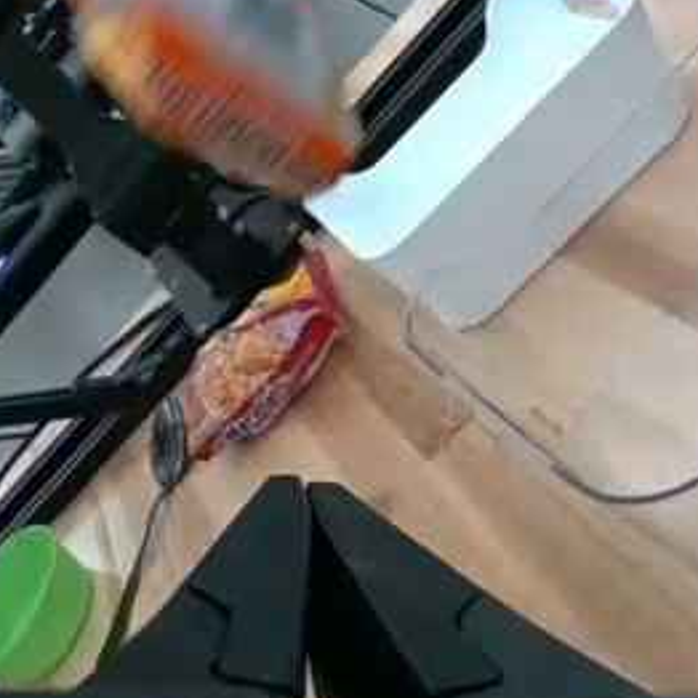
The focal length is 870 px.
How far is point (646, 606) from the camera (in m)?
0.34
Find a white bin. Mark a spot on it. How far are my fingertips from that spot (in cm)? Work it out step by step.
Where the fingertips would meet: at (311, 518), depth ≈ 10.9 cm
White bin: at (560, 113), depth ≈ 43.9 cm
Ahead = object depth − fingertip depth = 43.9 − 10.9 = 33.0 cm
Right of the fingertips ≈ 15.9 cm
Down from the fingertips ≈ -15.0 cm
Distance = √(ahead² + right² + down²) = √(33.0² + 15.9² + (-15.0)²) = 39.6 cm
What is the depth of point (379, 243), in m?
0.47
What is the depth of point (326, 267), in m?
0.64
